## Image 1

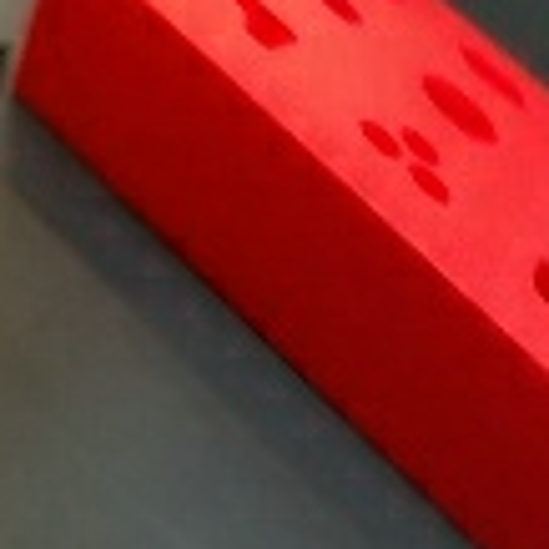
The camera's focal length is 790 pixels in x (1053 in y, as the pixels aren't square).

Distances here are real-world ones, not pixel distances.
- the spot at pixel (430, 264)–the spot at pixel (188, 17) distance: 97 mm.
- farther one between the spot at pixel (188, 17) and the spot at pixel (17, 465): The spot at pixel (188, 17).
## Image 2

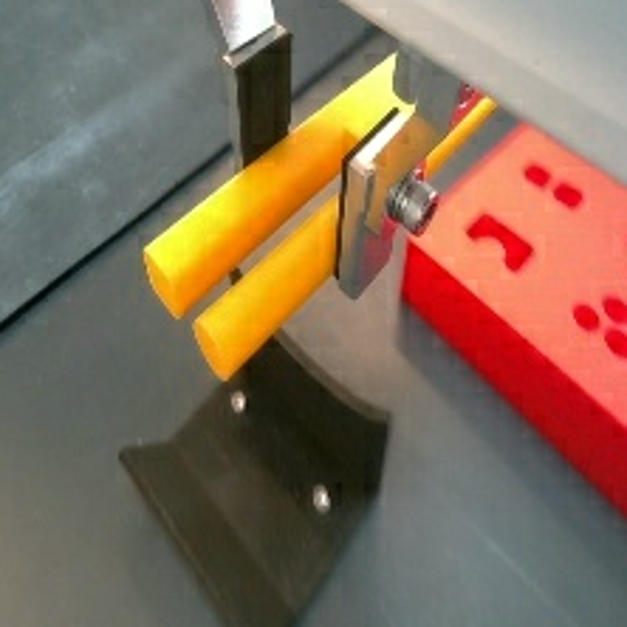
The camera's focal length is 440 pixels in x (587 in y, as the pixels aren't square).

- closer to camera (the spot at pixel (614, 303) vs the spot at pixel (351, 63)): The spot at pixel (614, 303).
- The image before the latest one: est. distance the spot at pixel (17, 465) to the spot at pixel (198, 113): 97 mm.
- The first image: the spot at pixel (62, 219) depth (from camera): 248 mm.
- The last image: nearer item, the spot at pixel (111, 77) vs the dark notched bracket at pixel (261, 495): The dark notched bracket at pixel (261, 495).
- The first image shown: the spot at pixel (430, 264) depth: 222 mm.
